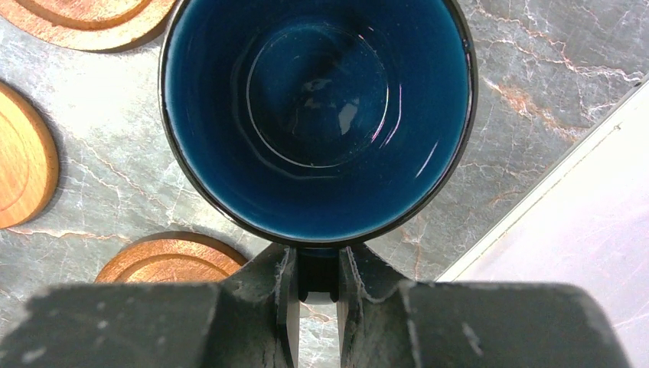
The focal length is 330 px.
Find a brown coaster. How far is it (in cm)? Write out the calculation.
Location: (172, 257)
Endpoints: (113, 257), (242, 256)
Span in the image = √((242 - 113)² + (257 - 256)²) = 129 px
Physical span ≈ 7.6 cm
Distance from the camera = focal length · physical span / span in the image = 330 · 7.6 / 129 = 19.4 cm
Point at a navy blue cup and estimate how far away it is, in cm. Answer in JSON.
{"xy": [318, 95], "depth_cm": 15.5}
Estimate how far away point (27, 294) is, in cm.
21.0
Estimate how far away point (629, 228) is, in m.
0.21
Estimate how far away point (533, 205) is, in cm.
20.8
